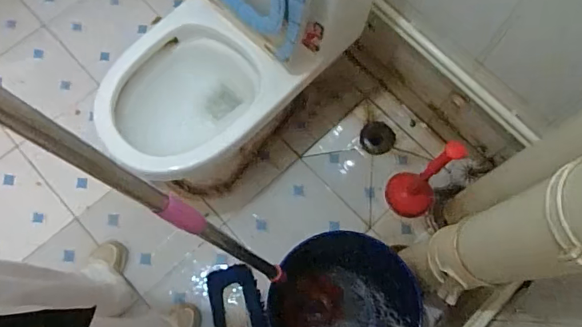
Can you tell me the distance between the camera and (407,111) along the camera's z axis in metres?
1.489

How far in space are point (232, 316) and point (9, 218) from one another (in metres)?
0.702

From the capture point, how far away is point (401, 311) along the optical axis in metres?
1.165

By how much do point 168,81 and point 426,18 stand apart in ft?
2.241

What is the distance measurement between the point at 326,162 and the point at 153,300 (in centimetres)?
65.2

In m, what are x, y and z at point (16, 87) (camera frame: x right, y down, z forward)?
(-0.880, -0.243, 1.460)

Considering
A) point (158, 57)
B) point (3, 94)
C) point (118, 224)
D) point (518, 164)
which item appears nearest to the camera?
point (3, 94)

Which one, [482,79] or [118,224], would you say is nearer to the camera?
[482,79]

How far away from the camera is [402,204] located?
4.587 feet

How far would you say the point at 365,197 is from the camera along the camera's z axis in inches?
54.89

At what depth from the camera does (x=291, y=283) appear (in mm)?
1271

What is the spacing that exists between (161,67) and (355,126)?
63.7 cm

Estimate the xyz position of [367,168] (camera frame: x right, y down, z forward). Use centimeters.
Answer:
(24.0, 1.5, 143.6)

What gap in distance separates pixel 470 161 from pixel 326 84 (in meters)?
0.512

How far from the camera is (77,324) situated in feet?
1.929

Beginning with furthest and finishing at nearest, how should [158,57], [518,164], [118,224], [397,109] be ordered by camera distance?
[397,109], [118,224], [158,57], [518,164]

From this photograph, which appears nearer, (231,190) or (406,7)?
(406,7)

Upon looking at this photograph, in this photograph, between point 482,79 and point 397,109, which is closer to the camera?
point 482,79

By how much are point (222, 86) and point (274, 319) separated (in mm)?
644

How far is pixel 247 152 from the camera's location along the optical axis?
4.640ft

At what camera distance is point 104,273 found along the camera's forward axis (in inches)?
45.16

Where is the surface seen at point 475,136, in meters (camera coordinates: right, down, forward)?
(0.516, -0.074, 1.272)

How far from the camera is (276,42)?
98.4 centimetres
